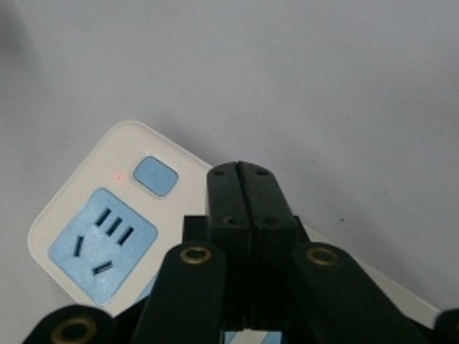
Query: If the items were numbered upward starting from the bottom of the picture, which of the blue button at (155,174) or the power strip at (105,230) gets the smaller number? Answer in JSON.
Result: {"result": "the power strip"}
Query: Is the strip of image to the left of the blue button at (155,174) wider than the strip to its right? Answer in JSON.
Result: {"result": "no"}
